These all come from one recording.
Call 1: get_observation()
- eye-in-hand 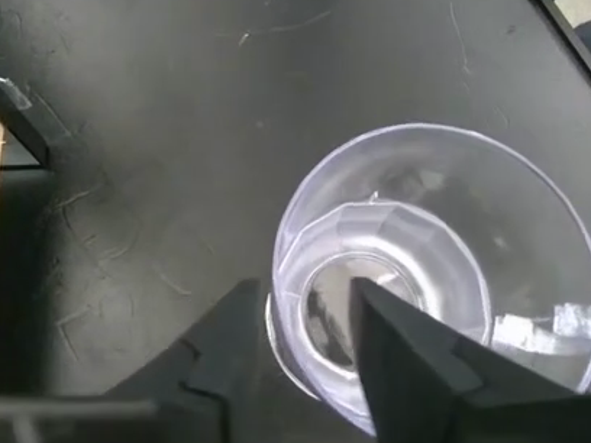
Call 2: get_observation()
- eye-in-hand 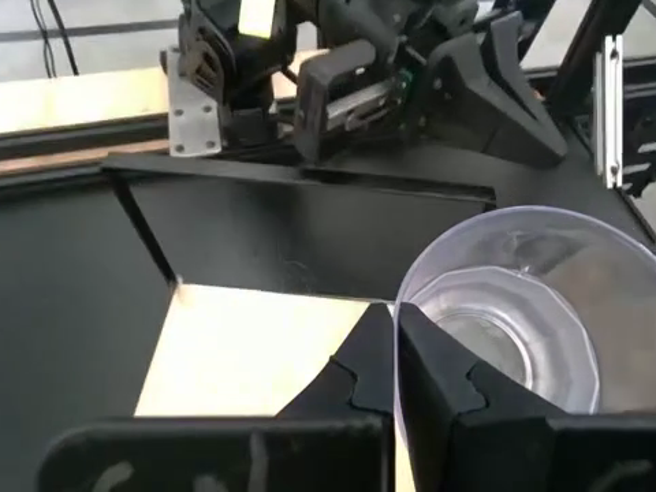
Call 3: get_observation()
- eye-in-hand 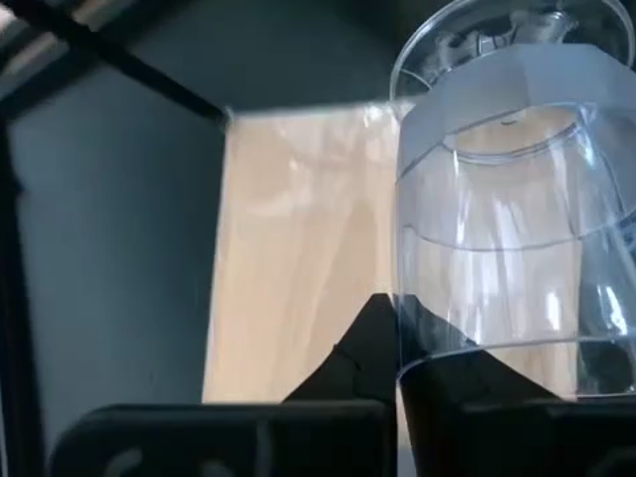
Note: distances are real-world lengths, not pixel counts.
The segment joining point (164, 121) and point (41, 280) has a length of 19.6 centimetres.
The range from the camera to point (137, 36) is 38.5 centimetres.
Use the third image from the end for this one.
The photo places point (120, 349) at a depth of 16.5 centimetres.
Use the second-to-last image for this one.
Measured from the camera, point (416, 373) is 7.7 centimetres away.
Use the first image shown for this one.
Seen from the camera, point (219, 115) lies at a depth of 19.9 centimetres.
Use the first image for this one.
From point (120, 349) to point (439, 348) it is 12.8 centimetres.
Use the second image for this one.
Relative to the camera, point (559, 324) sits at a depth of 13.2 centimetres.
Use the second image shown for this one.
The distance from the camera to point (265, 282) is 39.0 centimetres.
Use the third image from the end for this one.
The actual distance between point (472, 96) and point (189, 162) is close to 13.1 centimetres.
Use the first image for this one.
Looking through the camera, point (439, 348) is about 7.2 centimetres away.
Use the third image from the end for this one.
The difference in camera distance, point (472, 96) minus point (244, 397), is 14.4 centimetres.
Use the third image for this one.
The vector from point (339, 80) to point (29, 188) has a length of 33.7 centimetres.
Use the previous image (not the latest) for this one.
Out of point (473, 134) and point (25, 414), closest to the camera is point (473, 134).
